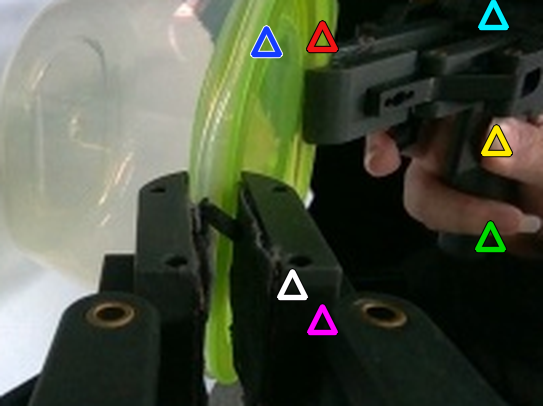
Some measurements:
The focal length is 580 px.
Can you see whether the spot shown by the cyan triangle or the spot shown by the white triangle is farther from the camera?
The spot shown by the cyan triangle.
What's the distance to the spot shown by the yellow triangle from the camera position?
Around 226 millimeters.
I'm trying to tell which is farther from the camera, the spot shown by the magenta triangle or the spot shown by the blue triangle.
The spot shown by the blue triangle, it's more distant.
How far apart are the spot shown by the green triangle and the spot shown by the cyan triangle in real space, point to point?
Roughly 96 millimeters in a straight line.
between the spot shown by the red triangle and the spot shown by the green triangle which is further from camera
The spot shown by the green triangle lies farther out.
